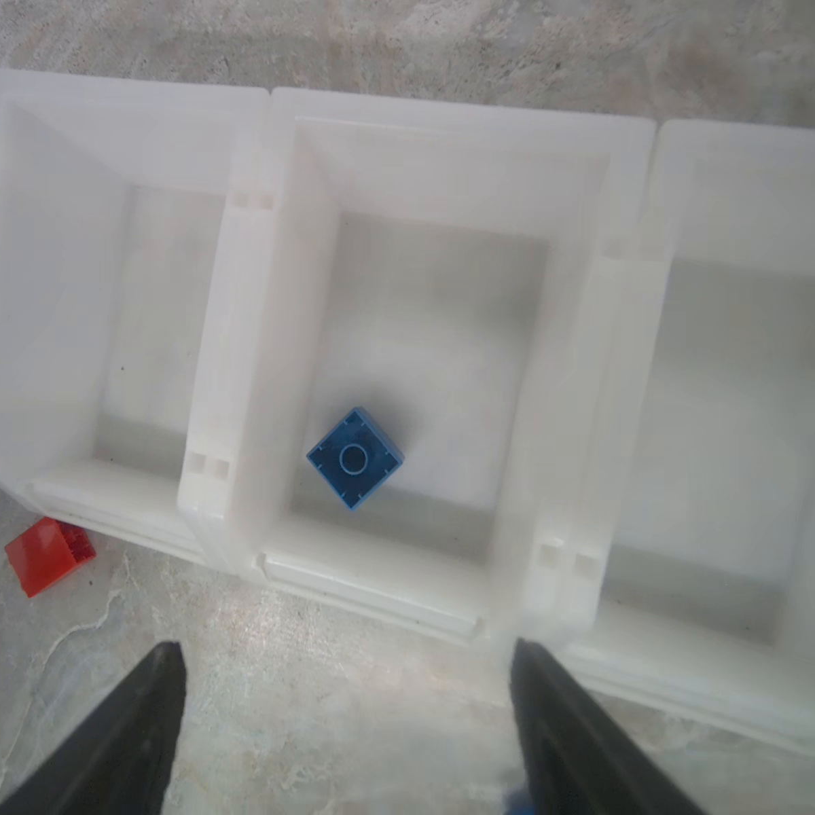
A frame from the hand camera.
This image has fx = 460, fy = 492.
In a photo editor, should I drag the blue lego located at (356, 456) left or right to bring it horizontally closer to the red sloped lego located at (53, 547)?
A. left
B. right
A. left
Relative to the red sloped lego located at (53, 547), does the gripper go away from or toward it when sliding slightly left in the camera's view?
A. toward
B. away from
A. toward
